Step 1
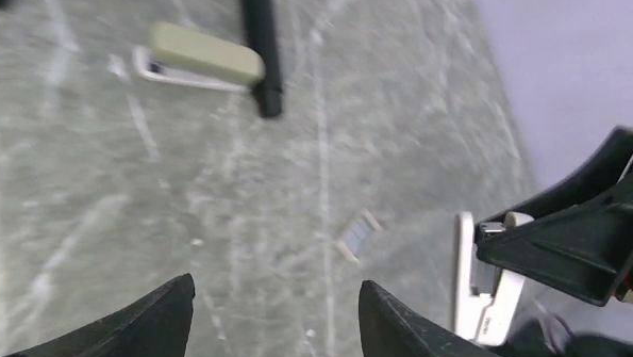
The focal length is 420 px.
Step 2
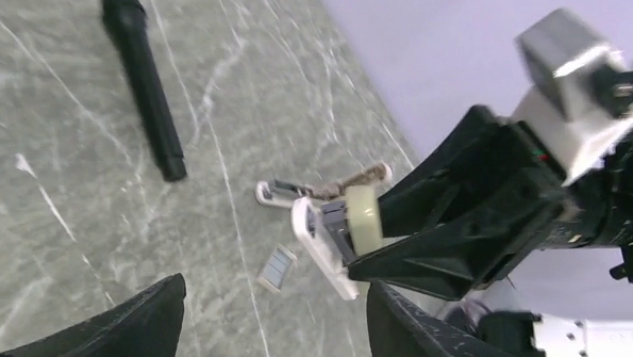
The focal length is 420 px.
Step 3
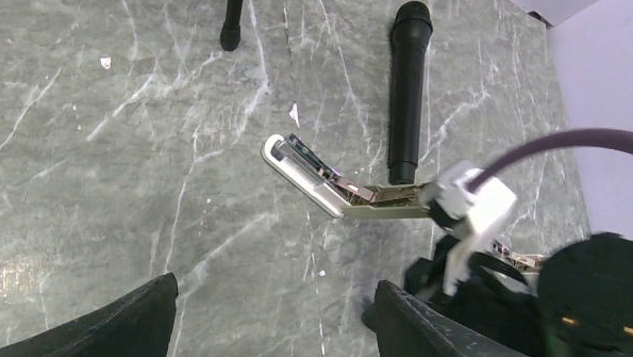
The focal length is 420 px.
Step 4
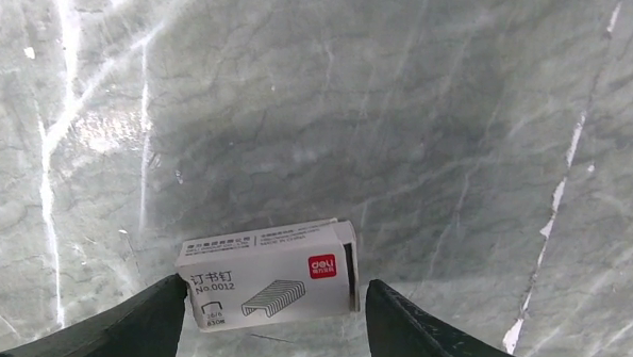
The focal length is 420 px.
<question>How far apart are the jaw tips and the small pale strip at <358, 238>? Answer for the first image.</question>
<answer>Looks like 12.5 inches.</answer>
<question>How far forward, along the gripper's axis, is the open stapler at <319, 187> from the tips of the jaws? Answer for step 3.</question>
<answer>Approx. 8.1 inches.</answer>
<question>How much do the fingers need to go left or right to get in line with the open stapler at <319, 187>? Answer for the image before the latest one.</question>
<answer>Best guess: 1.2 inches right.</answer>
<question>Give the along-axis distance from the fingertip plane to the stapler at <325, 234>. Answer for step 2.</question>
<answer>Roughly 3.4 inches.</answer>
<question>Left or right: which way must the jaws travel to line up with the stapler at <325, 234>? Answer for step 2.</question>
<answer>Easy: right.</answer>
